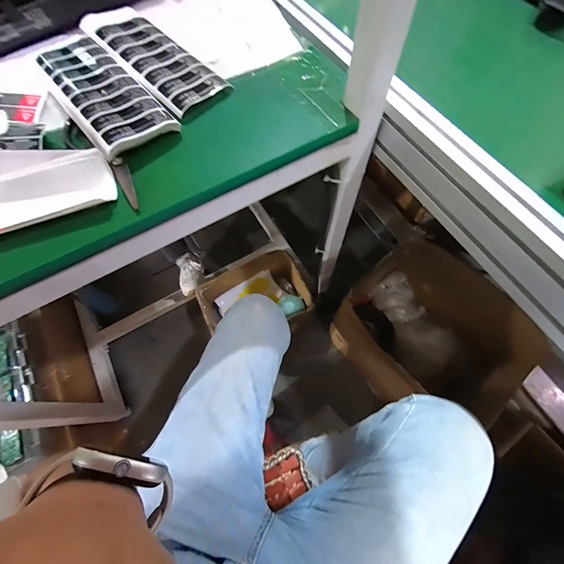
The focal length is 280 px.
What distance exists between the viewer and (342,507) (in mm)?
370

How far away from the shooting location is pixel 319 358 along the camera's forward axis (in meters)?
1.041

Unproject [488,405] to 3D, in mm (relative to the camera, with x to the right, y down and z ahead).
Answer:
(479, 286, 658)

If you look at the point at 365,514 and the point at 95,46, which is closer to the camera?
the point at 365,514

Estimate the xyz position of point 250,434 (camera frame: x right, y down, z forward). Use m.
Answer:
(-0.047, 0.228, 0.422)

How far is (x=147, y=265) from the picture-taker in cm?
112.9

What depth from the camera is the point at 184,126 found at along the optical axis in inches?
14.25

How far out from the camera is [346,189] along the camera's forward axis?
494mm

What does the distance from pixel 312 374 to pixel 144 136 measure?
89.2 centimetres

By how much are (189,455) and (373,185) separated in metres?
1.059

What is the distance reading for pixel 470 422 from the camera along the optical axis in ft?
1.288

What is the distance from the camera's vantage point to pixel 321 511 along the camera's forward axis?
377 mm

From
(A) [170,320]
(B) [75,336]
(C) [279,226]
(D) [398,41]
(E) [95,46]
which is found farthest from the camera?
(C) [279,226]

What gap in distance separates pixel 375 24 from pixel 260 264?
2.530 feet

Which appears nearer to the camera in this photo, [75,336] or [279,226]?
[75,336]

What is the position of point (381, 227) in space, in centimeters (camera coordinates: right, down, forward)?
(40.3, -22.2, 114.6)

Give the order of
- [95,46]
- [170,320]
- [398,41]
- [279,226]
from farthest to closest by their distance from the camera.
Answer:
1. [279,226]
2. [170,320]
3. [95,46]
4. [398,41]

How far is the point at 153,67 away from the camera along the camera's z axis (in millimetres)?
377

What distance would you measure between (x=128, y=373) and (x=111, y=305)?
1.011 feet

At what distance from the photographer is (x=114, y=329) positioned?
0.998 meters

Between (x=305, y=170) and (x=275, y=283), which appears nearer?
(x=305, y=170)

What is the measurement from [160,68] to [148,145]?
123 mm

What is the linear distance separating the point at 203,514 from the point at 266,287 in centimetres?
76.9
